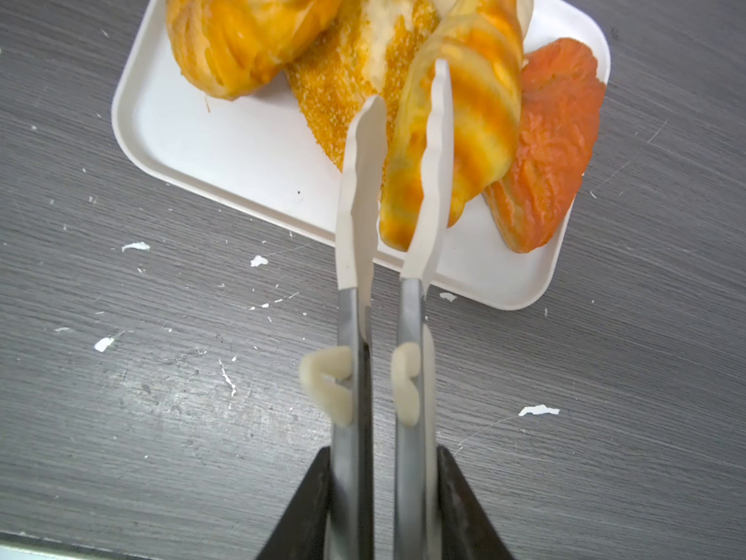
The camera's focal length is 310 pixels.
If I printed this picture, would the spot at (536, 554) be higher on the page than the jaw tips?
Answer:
no
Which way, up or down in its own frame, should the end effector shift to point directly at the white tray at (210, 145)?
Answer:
up
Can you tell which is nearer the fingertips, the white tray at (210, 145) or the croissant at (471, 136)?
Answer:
the croissant
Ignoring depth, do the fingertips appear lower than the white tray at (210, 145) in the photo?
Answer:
yes
